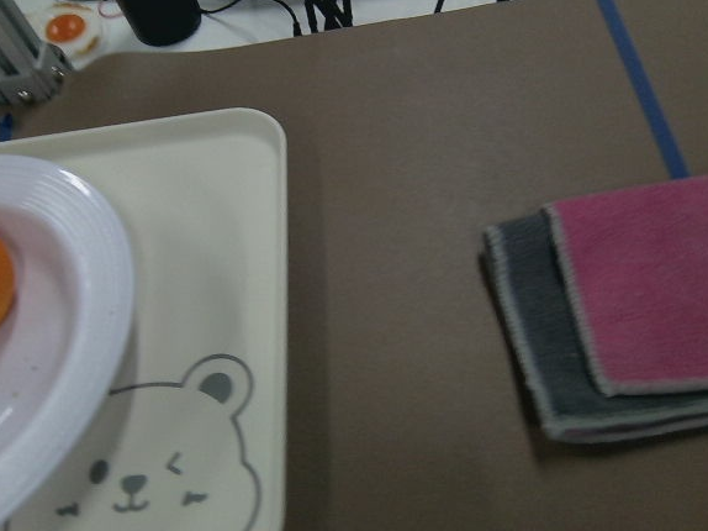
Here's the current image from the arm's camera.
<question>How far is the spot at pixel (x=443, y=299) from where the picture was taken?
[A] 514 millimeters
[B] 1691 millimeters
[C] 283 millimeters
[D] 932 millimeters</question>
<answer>C</answer>
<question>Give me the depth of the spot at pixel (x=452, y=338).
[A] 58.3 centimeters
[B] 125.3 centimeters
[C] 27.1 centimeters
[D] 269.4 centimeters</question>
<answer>C</answer>
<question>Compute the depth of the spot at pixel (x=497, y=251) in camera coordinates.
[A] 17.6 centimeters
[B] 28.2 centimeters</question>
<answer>B</answer>
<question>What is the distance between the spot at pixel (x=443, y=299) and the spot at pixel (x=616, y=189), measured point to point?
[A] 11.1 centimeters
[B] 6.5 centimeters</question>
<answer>A</answer>
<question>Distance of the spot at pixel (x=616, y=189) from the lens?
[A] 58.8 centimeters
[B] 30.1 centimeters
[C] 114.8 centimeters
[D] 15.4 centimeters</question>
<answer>B</answer>
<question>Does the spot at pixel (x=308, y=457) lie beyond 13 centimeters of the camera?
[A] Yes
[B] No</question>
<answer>A</answer>
